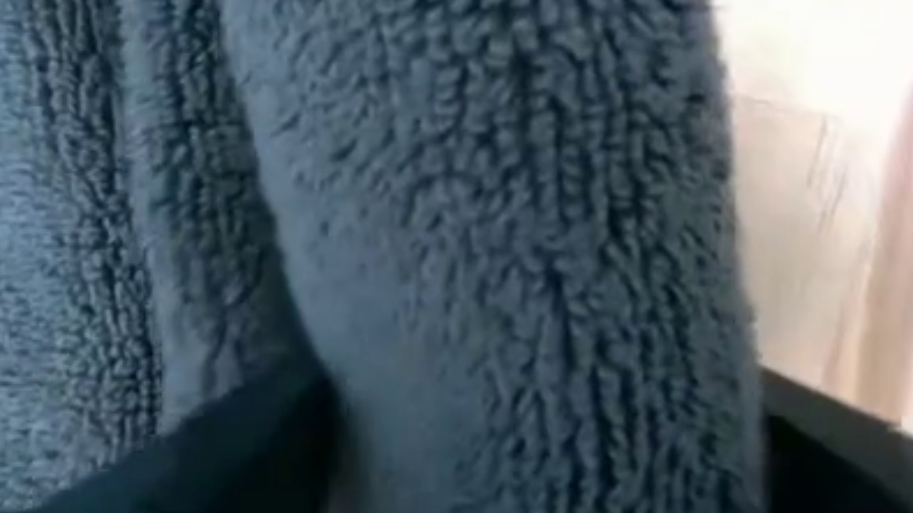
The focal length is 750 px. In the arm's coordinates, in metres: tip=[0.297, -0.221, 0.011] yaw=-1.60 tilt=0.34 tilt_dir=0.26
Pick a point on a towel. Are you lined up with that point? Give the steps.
Towel: pixel (195, 102)
Where the gripper would land: (514, 378)
Offset right in the picture ≈ -0.043 m
Offset up in the picture ≈ 0.039 m
Picture right, in the arm's axes = (cos(yaw), sin(yaw)) = (cos(-1.60), sin(-1.60)) = (-0.029, -1.000)
Picture up, in the arm's axes = (-sin(yaw), cos(yaw)) = (1.000, -0.029)
Move = offset right × picture right + offset up × picture up = -0.043 × (-0.029, -1.000) + 0.039 × (1.000, -0.029) = (0.040, 0.042) m
Goal = tip + move = (0.297, -0.221) + (0.040, 0.042) = (0.337, -0.179) m
Distance to move = √(0.040² + 0.042²) = 0.058 m
Lined up (within 0.02 m)? 0.058 ≥ 0.02, so no
